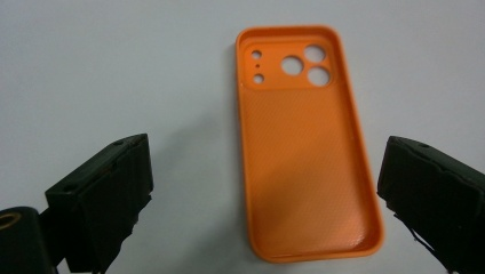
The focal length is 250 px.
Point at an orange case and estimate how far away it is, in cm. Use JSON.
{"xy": [312, 209], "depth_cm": 14.6}
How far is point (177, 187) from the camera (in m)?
0.150
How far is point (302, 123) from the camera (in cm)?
16.4
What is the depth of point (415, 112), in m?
0.171
